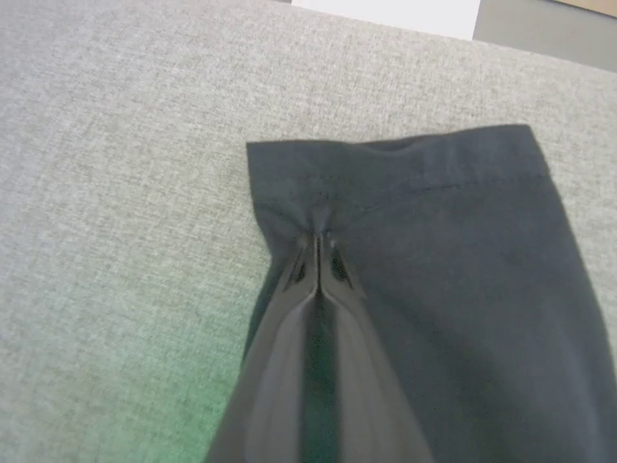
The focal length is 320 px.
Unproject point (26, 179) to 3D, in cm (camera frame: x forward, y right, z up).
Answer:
(13.5, -12.4, 2.3)

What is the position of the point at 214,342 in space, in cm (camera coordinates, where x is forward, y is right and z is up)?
(10.8, -3.2, -3.8)

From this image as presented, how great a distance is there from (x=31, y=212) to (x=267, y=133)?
106 mm

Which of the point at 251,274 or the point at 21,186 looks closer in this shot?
the point at 251,274

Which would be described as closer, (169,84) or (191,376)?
(191,376)

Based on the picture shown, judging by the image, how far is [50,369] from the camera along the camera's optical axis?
11.4 centimetres

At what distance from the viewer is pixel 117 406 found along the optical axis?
0.108 m

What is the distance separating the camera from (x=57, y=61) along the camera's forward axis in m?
0.152

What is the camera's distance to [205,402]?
0.105 metres

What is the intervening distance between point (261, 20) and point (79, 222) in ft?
0.406

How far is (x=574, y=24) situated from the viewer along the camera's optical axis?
1.654 ft

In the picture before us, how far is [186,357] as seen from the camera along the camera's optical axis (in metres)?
0.109

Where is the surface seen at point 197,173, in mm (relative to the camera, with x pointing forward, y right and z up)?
(126, -44, 23)

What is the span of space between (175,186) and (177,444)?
0.091m

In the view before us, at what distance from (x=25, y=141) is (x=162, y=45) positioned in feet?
0.257

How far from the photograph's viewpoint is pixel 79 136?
138 millimetres

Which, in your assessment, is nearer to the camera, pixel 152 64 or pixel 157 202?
pixel 157 202

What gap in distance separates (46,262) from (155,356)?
61mm

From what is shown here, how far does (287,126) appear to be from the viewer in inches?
5.19

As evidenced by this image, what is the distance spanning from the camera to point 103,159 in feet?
0.436

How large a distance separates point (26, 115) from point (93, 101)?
3.6 centimetres
